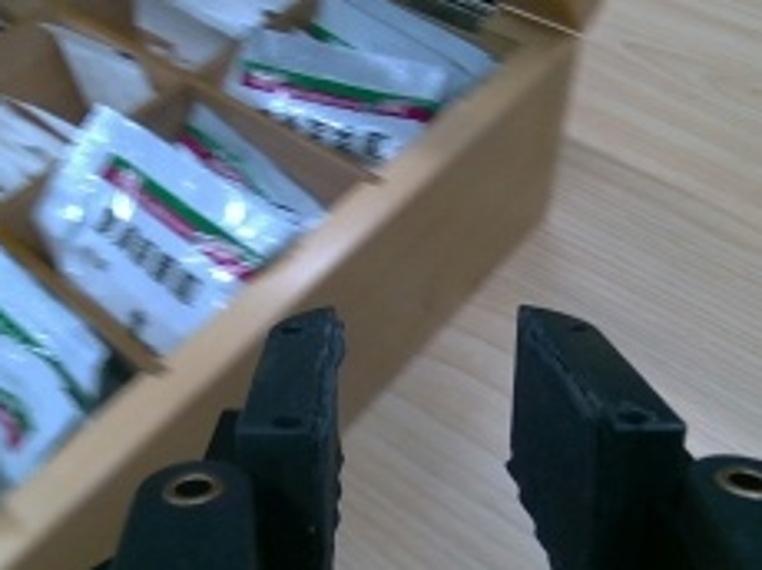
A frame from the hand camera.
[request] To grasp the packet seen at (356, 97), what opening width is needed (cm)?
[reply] 2.7cm
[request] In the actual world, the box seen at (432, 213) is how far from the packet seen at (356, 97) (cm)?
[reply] 3.9cm
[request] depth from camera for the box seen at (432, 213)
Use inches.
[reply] 7.5in
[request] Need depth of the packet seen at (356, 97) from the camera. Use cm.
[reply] 19.6cm
